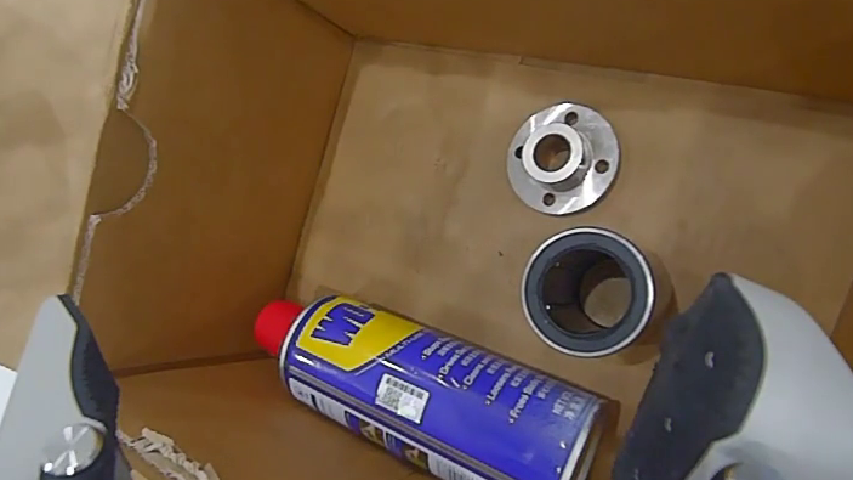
Q: If the photo is flipped horizontally, on which side of the silver flange near (x=563, y=154) would the blue spray can near (x=433, y=408) appear: right or left? Format: JSON
A: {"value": "right"}
Q: If the image is split into two equal columns numbered 0 and 1 from the left, which holds the silver flange near (x=563, y=154), column 0 or column 1? Format: JSON
A: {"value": "column 1"}
Q: Which side of the dark bearing sleeve near (x=590, y=289), right or left from the camera's view, can a gripper come in from sideways with no risk of bumping the blue spray can near (x=433, y=408)? Format: JSON
A: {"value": "right"}
Q: The dark bearing sleeve near (x=590, y=289) should sit in the middle of the final image. Trimming is not allowed, only adding canvas: which side, left or right? Format: JSON
A: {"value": "right"}
